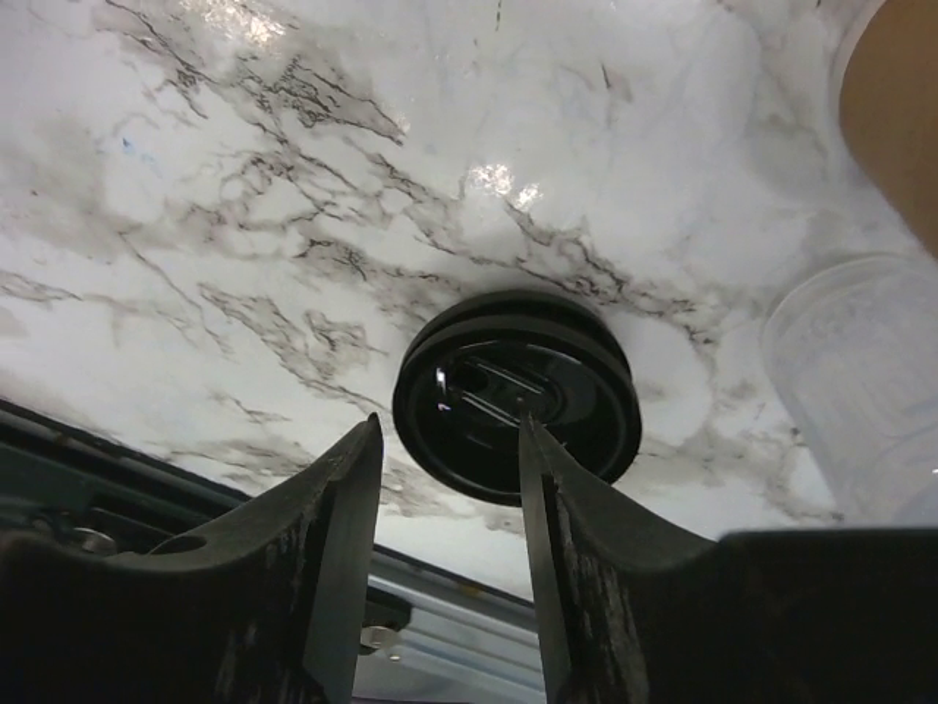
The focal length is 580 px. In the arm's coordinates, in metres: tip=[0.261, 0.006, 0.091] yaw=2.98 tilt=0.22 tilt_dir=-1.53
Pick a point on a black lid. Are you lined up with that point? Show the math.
Black lid: at (509, 352)
Where the gripper would land: (461, 306)
Offset right in the image ≈ 0.017 m
Offset up in the image ≈ -0.018 m
Image right, in the arm's axes = (cos(yaw), sin(yaw)) = (cos(2.98), sin(2.98)) = (-0.987, 0.161)
Image up, in the arm's axes = (-sin(yaw), cos(yaw)) = (-0.161, -0.987)
Move = offset right × image right + offset up × image up = 0.017 × (-0.987, 0.161) + (-0.018) × (-0.161, -0.987) = (-0.014, 0.021) m
Target = tip + move = (0.261, 0.006) + (-0.014, 0.021) = (0.247, 0.027) m
Distance to move = √((-0.014)² + 0.021²) = 0.025 m
Lined up (within 0.02 m)? 0.025 ≥ 0.02, so no
